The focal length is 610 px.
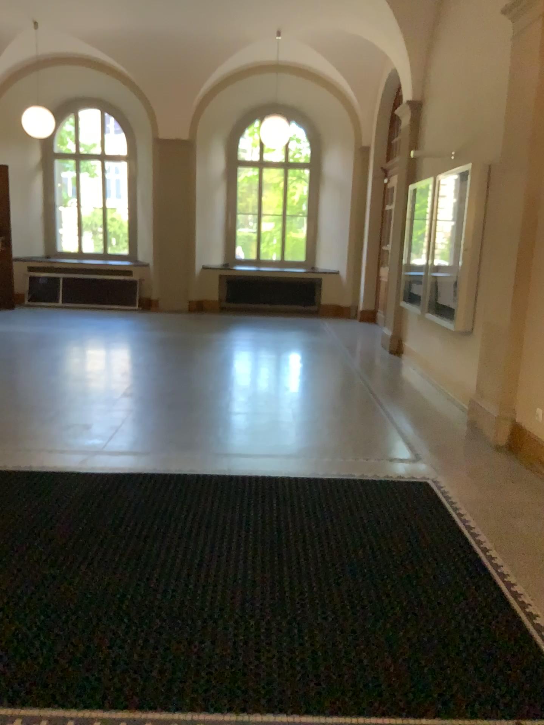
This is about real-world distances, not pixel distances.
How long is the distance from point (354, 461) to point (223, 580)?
170 centimetres

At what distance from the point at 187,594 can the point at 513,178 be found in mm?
3645

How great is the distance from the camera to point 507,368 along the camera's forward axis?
14.5 ft

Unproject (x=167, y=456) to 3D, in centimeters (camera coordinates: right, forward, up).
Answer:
(-71, 415, -69)

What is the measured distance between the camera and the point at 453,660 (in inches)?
87.3

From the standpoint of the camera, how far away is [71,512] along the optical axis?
3266 millimetres

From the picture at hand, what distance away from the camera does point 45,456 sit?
4.06 meters

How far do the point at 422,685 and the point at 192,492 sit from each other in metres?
1.82

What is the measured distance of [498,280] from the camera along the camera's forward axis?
4.62 m

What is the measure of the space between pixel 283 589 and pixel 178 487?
123 centimetres

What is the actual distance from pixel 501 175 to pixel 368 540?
3076mm

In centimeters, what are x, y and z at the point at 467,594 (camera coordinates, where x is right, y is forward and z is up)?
(85, 263, -104)

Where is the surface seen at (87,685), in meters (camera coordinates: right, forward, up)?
(-0.61, 2.03, -1.10)

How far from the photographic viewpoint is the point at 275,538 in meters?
3.06

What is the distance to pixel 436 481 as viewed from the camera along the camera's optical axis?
152 inches

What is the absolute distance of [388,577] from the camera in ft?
8.99

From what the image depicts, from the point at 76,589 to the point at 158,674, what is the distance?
653mm

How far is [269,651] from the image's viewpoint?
221 cm
